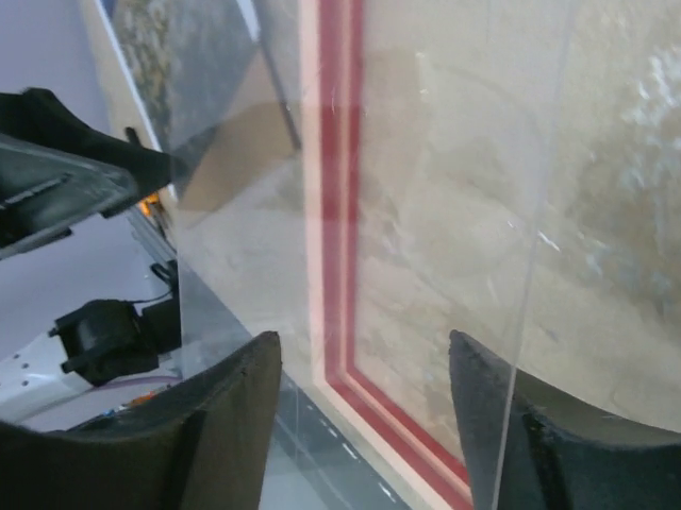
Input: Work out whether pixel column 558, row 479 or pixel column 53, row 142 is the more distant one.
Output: Pixel column 53, row 142 is further.
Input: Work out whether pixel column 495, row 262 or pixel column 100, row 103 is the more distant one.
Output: Pixel column 100, row 103 is further.
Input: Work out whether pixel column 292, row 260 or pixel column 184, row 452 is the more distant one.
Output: Pixel column 292, row 260 is further.
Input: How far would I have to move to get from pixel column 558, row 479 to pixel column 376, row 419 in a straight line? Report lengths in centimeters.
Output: I get 22.5cm.
